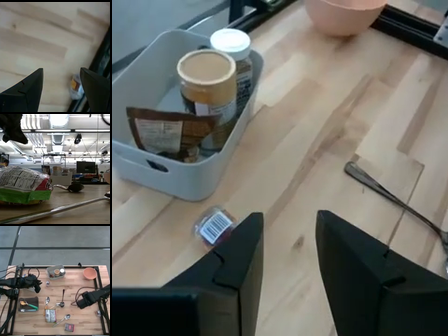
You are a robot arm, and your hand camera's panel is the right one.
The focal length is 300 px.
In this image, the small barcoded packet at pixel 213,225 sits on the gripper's left.
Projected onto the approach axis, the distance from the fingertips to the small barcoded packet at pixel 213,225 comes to 6.0 inches.
